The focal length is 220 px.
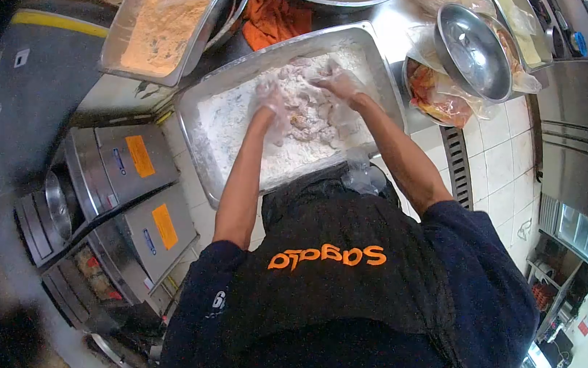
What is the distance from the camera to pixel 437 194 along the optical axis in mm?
315

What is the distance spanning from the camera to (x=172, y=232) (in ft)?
3.665

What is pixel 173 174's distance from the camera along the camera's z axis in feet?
4.253

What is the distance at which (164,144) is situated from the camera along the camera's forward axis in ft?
4.370

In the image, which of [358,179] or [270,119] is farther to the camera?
[270,119]

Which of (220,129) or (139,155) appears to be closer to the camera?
(220,129)

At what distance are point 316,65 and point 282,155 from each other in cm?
25.6

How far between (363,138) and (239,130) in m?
0.341

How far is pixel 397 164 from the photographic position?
1.248 ft

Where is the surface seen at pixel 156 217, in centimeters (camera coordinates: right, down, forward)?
(-72.5, 16.9, 100.8)

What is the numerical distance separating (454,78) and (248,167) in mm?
451

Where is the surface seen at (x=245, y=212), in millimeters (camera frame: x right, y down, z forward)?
(-91, 53, 411)

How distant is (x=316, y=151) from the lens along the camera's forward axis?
1.906 feet

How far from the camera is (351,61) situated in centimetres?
51.6

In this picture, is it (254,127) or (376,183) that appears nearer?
(376,183)

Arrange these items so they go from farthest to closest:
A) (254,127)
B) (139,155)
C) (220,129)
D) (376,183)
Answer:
(139,155)
(220,129)
(254,127)
(376,183)

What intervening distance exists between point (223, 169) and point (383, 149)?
42.9cm

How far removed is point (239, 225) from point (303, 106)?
318 mm

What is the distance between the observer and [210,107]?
1.903 ft

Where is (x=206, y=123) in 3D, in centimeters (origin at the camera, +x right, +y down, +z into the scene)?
(-25.2, -17.2, 59.0)

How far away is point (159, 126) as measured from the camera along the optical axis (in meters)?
1.401

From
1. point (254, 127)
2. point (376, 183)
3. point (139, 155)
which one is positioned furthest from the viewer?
point (139, 155)

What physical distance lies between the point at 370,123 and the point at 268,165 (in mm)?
294
